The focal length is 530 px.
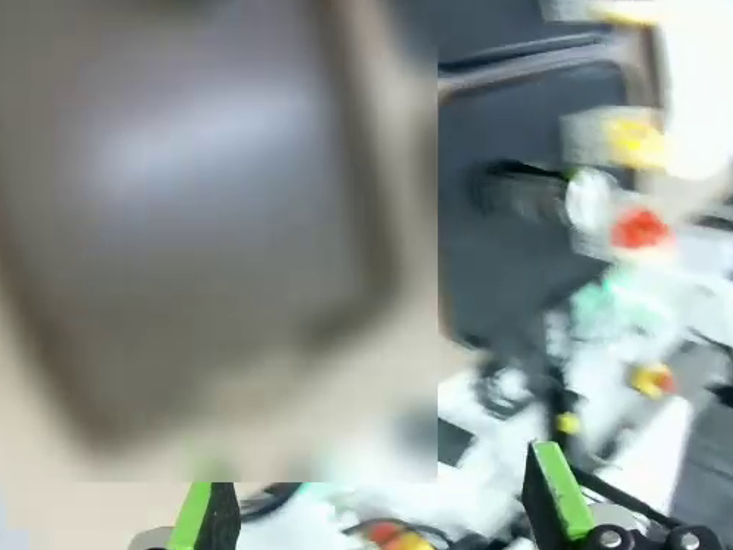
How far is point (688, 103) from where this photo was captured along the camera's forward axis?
608 millimetres

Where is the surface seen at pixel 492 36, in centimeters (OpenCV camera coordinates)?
(11.9, -22.7, 46.2)

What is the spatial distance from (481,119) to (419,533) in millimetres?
637

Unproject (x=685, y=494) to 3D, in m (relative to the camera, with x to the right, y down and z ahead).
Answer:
(2.250, 1.508, 3.047)

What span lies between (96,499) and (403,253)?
1.090 feet

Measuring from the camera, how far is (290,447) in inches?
17.64

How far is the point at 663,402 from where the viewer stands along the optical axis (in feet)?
3.688

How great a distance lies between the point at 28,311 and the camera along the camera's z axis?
1.013 ft

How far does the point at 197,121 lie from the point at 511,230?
332 mm

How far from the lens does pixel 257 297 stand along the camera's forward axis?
1.317 feet

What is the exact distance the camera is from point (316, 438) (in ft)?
1.513

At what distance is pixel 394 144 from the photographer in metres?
0.436

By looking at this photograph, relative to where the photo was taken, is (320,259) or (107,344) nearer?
(107,344)

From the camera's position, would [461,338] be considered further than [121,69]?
Yes

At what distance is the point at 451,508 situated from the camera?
2.746 feet

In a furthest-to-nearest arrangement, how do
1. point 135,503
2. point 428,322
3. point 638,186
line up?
point 638,186 > point 428,322 > point 135,503

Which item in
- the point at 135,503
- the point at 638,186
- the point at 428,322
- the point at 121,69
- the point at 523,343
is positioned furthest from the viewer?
the point at 523,343

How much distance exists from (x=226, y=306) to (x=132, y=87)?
0.567 ft

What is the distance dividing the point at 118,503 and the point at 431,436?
0.493 meters

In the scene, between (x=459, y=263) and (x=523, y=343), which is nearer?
(x=459, y=263)

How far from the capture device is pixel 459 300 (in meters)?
0.516

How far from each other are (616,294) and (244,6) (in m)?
0.877

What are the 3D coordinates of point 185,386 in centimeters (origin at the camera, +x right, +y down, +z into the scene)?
(-13.8, 8.4, 38.4)
